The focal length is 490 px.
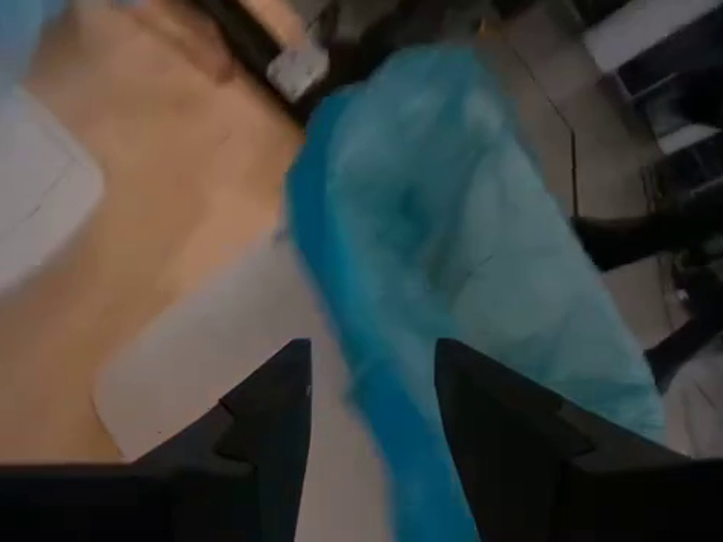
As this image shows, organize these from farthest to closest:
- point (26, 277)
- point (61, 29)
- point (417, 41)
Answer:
point (417, 41)
point (61, 29)
point (26, 277)

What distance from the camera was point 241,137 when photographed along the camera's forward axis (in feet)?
1.770

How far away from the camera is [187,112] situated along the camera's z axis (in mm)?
496

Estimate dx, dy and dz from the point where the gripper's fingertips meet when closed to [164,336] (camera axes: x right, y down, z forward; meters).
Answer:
(-0.166, 0.034, 0.282)

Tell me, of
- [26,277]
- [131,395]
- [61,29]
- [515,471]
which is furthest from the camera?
[61,29]

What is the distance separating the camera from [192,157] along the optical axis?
48.0cm

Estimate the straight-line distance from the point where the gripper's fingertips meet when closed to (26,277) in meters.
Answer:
0.292

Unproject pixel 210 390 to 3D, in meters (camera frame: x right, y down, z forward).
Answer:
(-0.128, 0.101, 0.404)

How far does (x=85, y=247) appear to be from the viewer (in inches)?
14.55

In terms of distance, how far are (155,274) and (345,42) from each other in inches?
14.43

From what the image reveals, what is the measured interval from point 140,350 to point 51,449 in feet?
0.302

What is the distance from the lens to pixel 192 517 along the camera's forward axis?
37 mm

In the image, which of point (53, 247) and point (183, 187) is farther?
point (183, 187)

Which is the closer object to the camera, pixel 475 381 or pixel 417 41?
pixel 475 381

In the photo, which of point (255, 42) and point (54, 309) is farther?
point (255, 42)

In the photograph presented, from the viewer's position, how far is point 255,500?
0.057 metres

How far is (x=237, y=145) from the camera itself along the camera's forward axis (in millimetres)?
532

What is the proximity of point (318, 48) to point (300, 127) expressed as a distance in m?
0.122

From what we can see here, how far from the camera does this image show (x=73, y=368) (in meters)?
0.333

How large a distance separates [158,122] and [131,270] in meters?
0.162

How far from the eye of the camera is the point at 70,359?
33.4 centimetres

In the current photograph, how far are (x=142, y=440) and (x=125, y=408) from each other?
1.04 inches

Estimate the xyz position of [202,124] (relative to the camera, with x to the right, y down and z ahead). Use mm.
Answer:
(-168, -155, 505)

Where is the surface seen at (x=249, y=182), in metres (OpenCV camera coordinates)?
(-0.122, -0.096, 0.524)

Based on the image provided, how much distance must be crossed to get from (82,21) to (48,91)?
95mm

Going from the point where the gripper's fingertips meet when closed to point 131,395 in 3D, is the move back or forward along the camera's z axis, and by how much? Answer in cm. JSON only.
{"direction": "forward", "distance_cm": 24.6}

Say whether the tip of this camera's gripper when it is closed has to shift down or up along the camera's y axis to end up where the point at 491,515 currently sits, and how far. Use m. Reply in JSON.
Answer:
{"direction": "down", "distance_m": 0.020}
